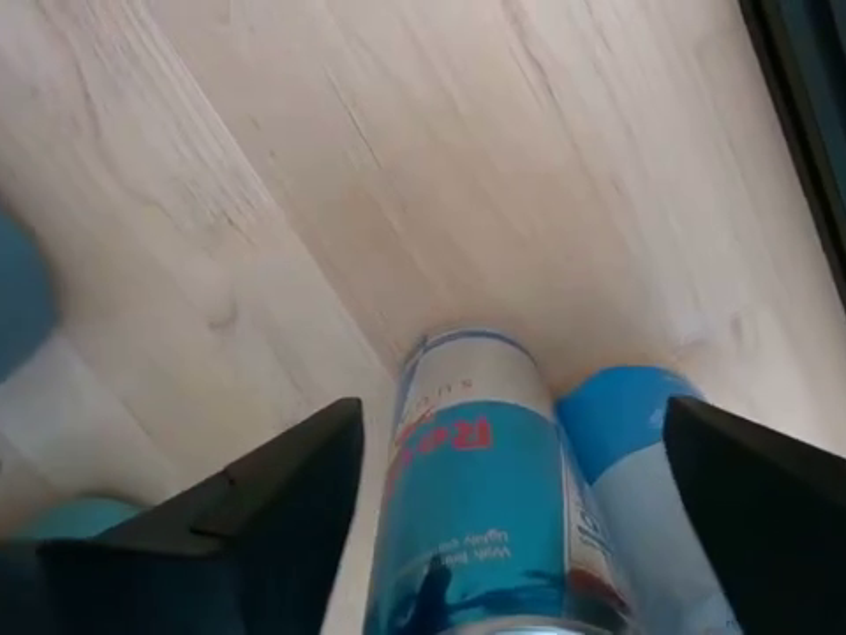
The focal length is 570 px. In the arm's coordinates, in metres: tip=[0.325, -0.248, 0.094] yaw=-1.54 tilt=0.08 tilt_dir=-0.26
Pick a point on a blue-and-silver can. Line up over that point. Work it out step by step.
Blue-and-silver can: pixel (476, 477)
Spot straight below the gripper: (484, 299)
Gap right in the picture ≈ -0.007 m
Gap up in the picture ≈ -0.012 m
Picture right, in the arm's axes = (cos(yaw), sin(yaw)) = (cos(-1.54), sin(-1.54)) = (0.031, -1.000)
Picture up, in the arm's axes = (-sin(yaw), cos(yaw)) = (1.000, 0.031)
Move = gap right × picture right + gap up × picture up = -0.007 × (0.031, -1.000) + (-0.012) × (1.000, 0.031) = (-0.012, 0.007) m
Target = tip + move = (0.325, -0.248) + (-0.012, 0.007) = (0.313, -0.241) m
Length of the move = √((-0.012)² + 0.007²) = 0.014 m
Lined up before moving (within 0.02 m)? 0.014 < 0.02, so yes
